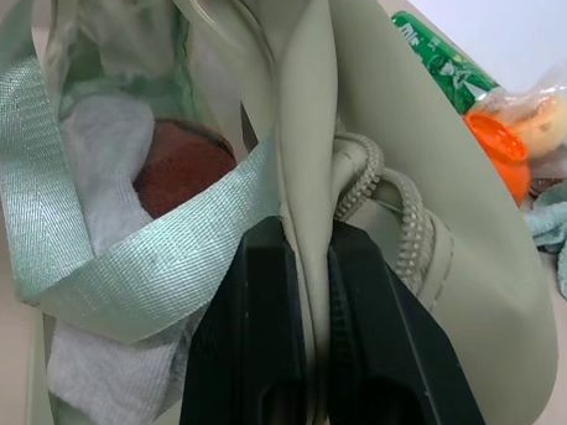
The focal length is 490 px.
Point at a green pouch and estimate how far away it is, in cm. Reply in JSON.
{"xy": [203, 4], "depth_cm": 13.2}
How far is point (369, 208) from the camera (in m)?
0.10
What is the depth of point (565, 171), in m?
0.41
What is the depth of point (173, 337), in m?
0.11
